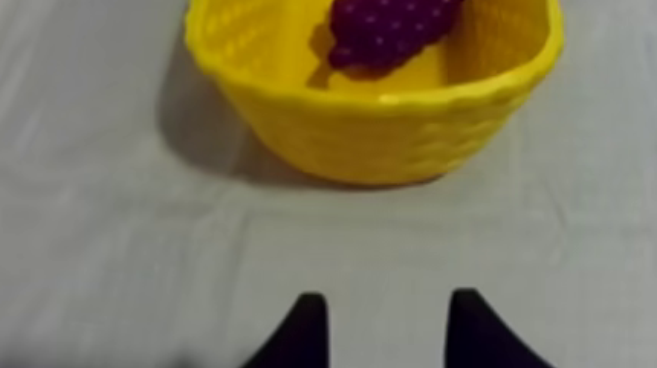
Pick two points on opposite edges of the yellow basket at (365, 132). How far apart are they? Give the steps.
Physical size ≈ 18.3 cm
Edges: (185, 32), (563, 32)
Size in the image = 563 - 185 = 378 px
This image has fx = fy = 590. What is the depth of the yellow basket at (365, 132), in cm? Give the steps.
Distance = focal length × physical size / size in the image = 590 × 18.3 / 378 = 28.6 cm
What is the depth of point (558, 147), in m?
0.372
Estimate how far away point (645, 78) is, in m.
0.399
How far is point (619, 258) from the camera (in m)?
0.334
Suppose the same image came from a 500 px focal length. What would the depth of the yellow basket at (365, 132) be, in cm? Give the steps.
Distance = focal length × physical size / size in the image = 500 × 18.3 / 378 = 24.2 cm
